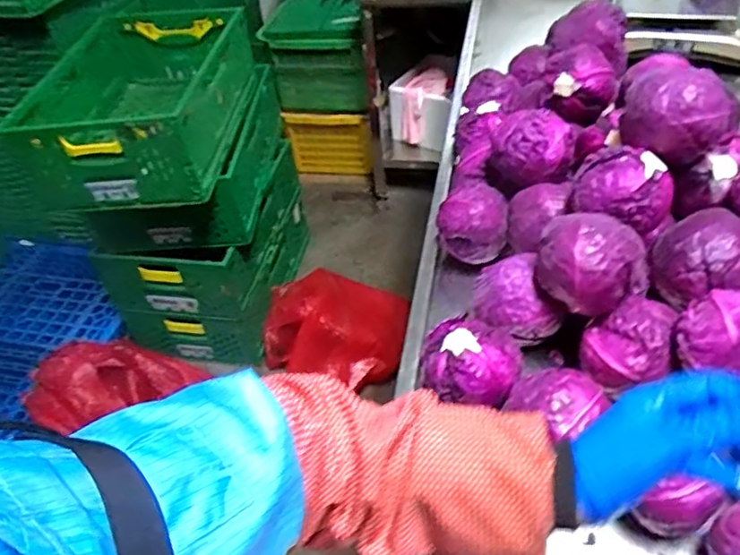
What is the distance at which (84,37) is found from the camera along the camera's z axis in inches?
52.89

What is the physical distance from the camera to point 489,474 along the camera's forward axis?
360mm

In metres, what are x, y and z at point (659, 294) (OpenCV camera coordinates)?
(0.367, 0.021, 0.752)

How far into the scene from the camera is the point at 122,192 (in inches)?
50.10

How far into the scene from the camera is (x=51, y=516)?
223 mm

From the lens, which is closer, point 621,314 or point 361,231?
point 621,314

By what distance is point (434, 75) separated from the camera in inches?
82.39

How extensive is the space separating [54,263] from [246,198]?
71.1 cm

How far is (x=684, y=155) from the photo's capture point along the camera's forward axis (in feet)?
2.394

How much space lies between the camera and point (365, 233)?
2269mm

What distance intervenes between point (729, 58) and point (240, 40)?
1.130 m

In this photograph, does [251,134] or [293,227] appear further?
[293,227]

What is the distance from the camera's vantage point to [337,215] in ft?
7.470

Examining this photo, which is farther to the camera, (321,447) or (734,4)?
(734,4)

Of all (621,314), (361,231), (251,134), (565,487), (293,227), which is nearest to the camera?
(565,487)

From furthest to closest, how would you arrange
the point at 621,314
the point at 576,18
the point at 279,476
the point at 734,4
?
1. the point at 734,4
2. the point at 576,18
3. the point at 621,314
4. the point at 279,476

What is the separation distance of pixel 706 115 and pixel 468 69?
67.6 cm

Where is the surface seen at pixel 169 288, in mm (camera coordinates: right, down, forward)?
(-538, 30, 1597)

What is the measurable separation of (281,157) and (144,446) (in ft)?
5.126

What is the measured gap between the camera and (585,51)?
0.914m

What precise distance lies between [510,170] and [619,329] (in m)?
0.279

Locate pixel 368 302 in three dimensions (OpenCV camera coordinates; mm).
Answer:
(-4, 73, 1762)

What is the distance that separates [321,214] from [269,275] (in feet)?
1.966
